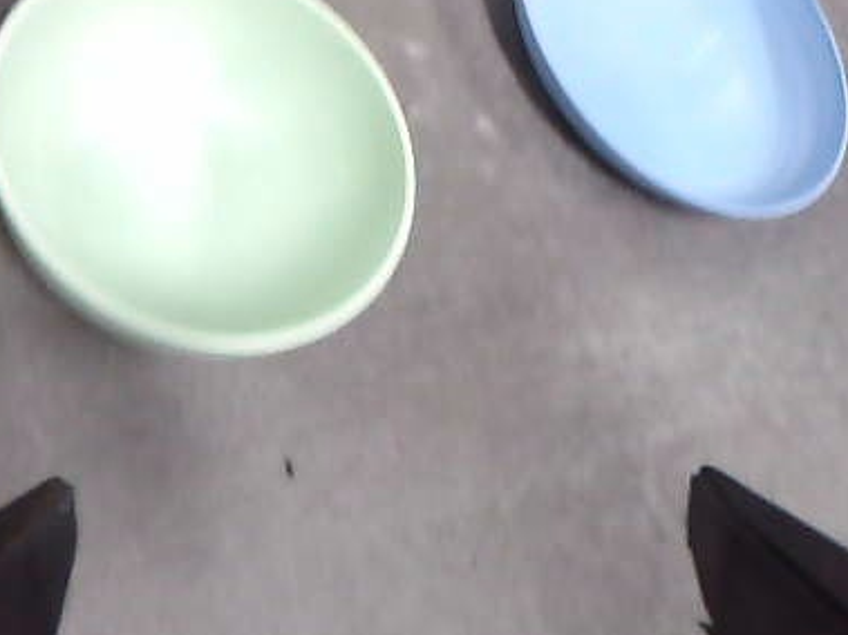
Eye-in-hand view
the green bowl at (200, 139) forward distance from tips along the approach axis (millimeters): 250
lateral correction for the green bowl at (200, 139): left
